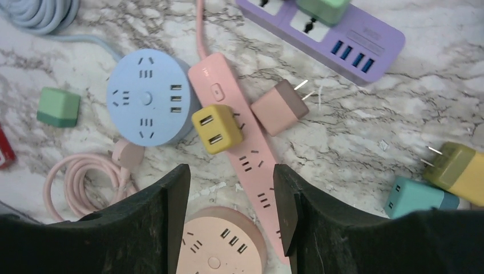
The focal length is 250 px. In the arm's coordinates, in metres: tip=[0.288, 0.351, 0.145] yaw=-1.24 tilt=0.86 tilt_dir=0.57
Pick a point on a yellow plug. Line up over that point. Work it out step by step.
Yellow plug: pixel (216, 125)
Where the gripper would land: (263, 151)
Error right in the image: about -0.032 m
Error up in the image: about 0.027 m
Image right, in the arm's axes = (cos(yaw), sin(yaw)) = (cos(-1.24), sin(-1.24)) = (0.325, -0.946)
Image up, in the arm's axes = (-sin(yaw), cos(yaw)) = (0.946, 0.325)
Move = error right * image right + error up * image up = -0.032 * (0.325, -0.946) + 0.027 * (0.946, 0.325) = (0.015, 0.039) m
Target = tip + move = (0.288, 0.351) + (0.015, 0.039) = (0.303, 0.390) m
Distance to move = sqrt(0.015^2 + 0.039^2) = 0.042 m
Lined up before the move (within 0.02 m)? 0.042 >= 0.02, so no
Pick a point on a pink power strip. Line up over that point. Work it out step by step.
Pink power strip: pixel (210, 74)
Where the gripper would land: (263, 151)
Error right in the image: about -0.054 m
Error up in the image: about 0.079 m
Image right, in the arm's axes = (cos(yaw), sin(yaw)) = (cos(-1.24), sin(-1.24)) = (0.325, -0.946)
Image up, in the arm's axes = (-sin(yaw), cos(yaw)) = (0.946, 0.325)
Move = error right * image right + error up * image up = -0.054 * (0.325, -0.946) + 0.079 * (0.946, 0.325) = (0.057, 0.077) m
Target = tip + move = (0.288, 0.351) + (0.057, 0.077) = (0.345, 0.428) m
Distance to move = sqrt(0.057^2 + 0.077^2) = 0.096 m
Lined up before the move (within 0.02 m)? 0.096 >= 0.02, so no
